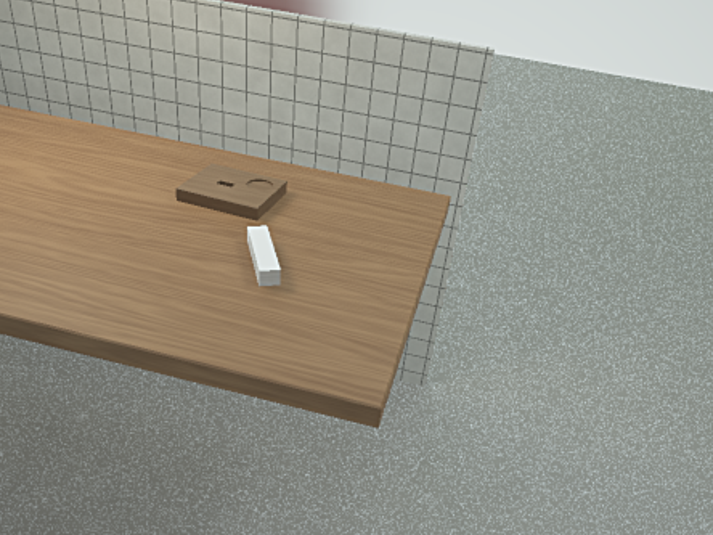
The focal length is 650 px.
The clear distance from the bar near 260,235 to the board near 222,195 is 5.5 centimeters.
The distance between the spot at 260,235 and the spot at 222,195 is 12.9 centimeters.
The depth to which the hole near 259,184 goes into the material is 0.3 centimeters.
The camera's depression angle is 32 degrees.
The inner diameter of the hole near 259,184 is 3.9 centimeters.
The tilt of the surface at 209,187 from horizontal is 0 degrees.
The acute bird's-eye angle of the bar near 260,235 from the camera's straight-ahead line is 18 degrees.
